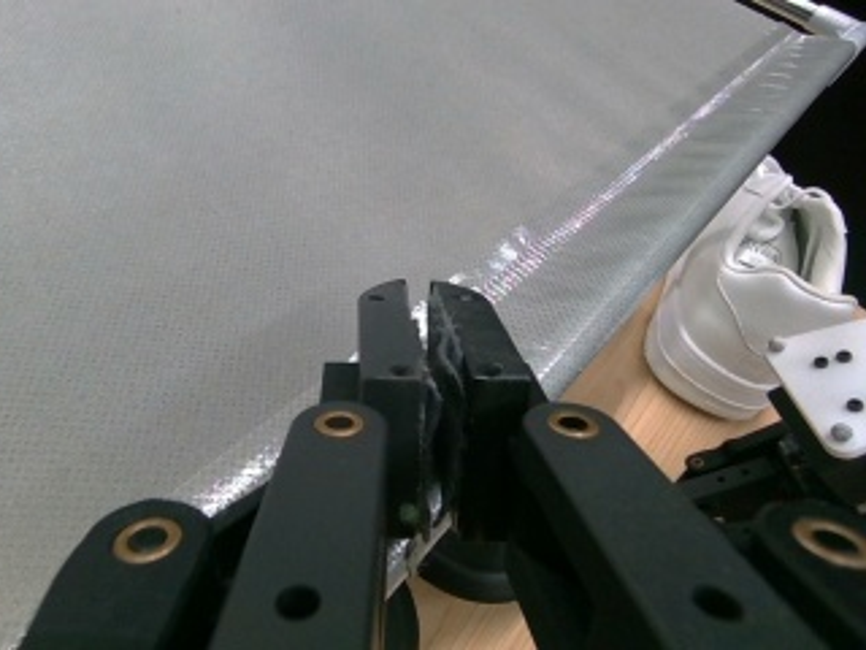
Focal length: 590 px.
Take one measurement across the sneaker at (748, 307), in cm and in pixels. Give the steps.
Physical span ≈ 15.1 cm
Opposite edges: (677, 391), (835, 206)
Span in pixels = √((835 − 677)² + (391 − 206)²) = 243 px
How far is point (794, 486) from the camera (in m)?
0.241
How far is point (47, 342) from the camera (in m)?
0.127
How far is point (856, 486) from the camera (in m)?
0.210
